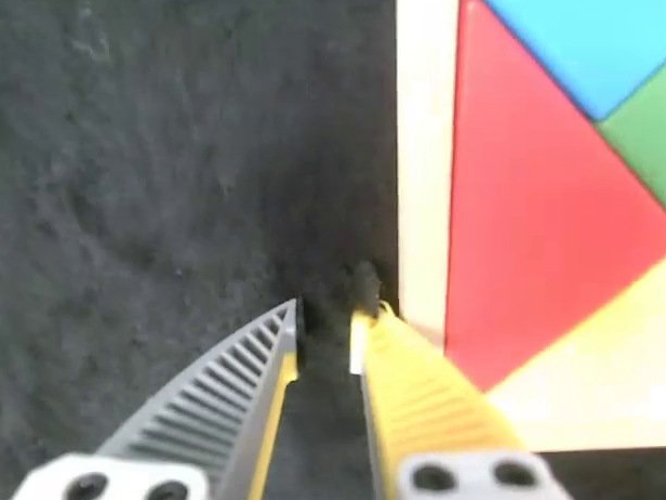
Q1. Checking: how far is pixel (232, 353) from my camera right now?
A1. The camera is 10.4 centimeters from pixel (232, 353).

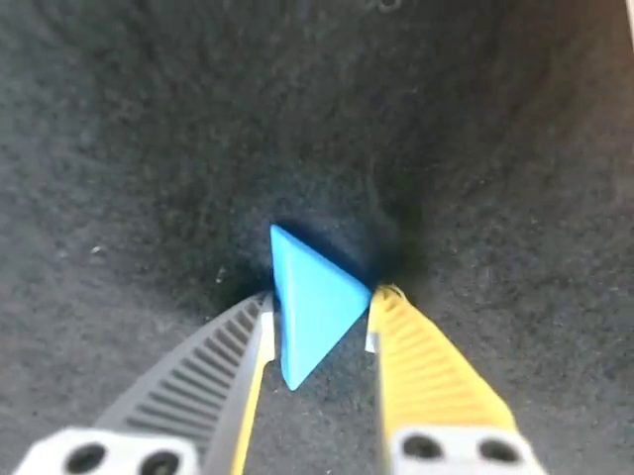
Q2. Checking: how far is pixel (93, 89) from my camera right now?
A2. The camera is 7.8 centimeters from pixel (93, 89).

